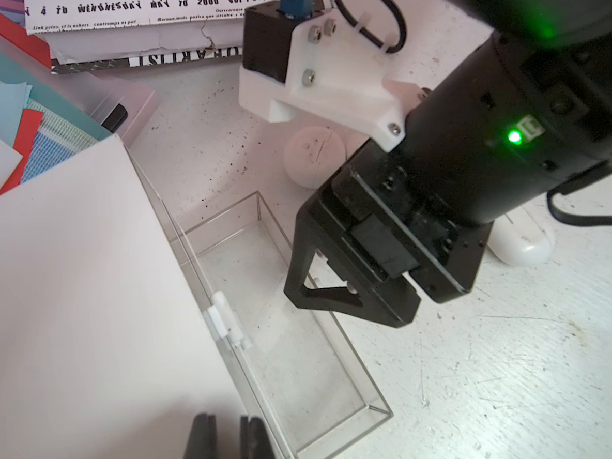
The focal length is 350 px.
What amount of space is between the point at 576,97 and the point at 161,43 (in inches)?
11.08

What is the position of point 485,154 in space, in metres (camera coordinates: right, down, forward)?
(0.065, -0.026, 0.144)

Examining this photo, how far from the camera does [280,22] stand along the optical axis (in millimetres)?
159

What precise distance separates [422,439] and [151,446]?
19.6cm

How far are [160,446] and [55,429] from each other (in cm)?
3.3

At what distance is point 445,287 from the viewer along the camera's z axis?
0.156 m

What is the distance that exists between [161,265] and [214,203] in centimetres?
17.3

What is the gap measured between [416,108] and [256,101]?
77 millimetres

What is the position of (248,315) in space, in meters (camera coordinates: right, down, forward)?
(-0.043, 0.059, 0.250)

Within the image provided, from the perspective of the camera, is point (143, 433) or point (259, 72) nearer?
point (143, 433)

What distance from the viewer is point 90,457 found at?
0.293 feet

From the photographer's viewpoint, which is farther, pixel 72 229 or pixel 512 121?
pixel 512 121

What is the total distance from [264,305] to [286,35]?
16.6cm

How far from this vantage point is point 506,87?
0.440 ft

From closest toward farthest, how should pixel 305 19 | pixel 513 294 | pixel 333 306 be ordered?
pixel 305 19, pixel 333 306, pixel 513 294

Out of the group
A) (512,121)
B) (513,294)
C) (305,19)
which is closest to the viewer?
(512,121)

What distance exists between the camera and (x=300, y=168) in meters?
0.288

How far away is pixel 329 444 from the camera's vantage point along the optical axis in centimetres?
22.8

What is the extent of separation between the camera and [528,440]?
24.2cm

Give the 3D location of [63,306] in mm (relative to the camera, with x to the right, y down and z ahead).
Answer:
(-81, 24, 103)

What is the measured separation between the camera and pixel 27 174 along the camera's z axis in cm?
23.5

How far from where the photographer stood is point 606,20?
0.345ft

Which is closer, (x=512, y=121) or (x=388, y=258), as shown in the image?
(x=512, y=121)
